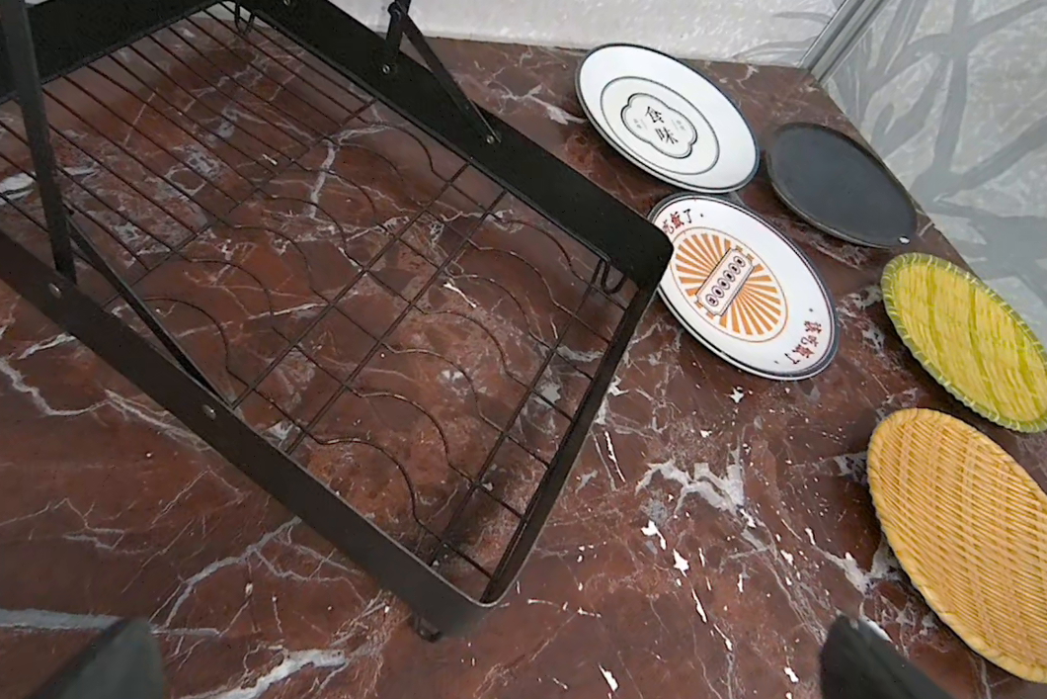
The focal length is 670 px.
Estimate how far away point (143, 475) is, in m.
0.34
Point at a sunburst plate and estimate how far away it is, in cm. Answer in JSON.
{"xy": [742, 288], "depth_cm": 56.7}
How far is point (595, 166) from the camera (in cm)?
61.0
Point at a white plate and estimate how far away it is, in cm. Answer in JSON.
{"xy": [666, 118], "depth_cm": 68.6}
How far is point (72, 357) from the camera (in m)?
0.36
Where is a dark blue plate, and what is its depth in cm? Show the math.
Pixel: (840, 185)
Edges: (764, 140), (917, 232)
Size in pixels = √((917 − 764)² + (232 − 140)²) = 179 px
True size ≈ 18.3 cm
Depth = focal length × true size / size in pixels = 670 × 18.3 / 179 = 68.5 cm
